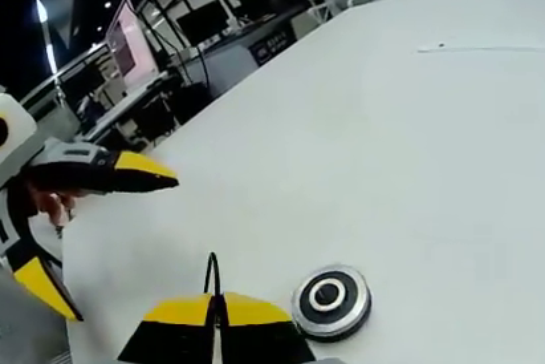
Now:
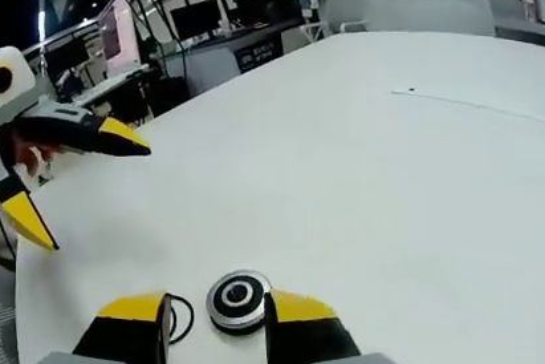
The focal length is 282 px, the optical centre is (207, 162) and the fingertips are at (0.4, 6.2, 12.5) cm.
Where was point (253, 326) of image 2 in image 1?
[349, 330]
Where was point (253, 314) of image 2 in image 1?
[349, 316]
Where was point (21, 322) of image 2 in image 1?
out of view
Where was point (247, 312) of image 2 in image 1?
[341, 315]
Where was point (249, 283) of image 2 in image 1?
[339, 280]
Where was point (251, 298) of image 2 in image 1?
[344, 297]
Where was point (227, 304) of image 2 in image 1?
[317, 309]
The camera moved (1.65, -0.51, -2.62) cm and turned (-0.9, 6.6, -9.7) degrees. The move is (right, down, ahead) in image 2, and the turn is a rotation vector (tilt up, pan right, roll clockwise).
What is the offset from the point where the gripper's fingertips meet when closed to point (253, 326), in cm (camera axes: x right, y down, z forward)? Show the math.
Same point in image 1: (349, 330)
Lens distortion: too large to triangulate
Estimated depth: about 15.1 cm
Right of the camera: about 2.8 cm
Down from the camera: about 10.1 cm
Offset = (right, down, depth) - fingertips = (2.8, 10.1, 15.1) - (0.4, 6.2, 12.5) = (2.4, 3.9, 2.6) cm
Would the fingertips close on that exact spot? no
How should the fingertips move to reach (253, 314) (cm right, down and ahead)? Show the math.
Same point in image 1: (349, 316)
Lens distortion: too large to triangulate
Estimated depth: about 14.4 cm
Right of the camera: about 2.7 cm
Down from the camera: about 8.7 cm
Offset = (right, down, depth) - fingertips = (2.7, 8.7, 14.4) - (0.4, 6.2, 12.5) = (2.3, 2.5, 1.9) cm
Would the fingertips close on that exact spot? no
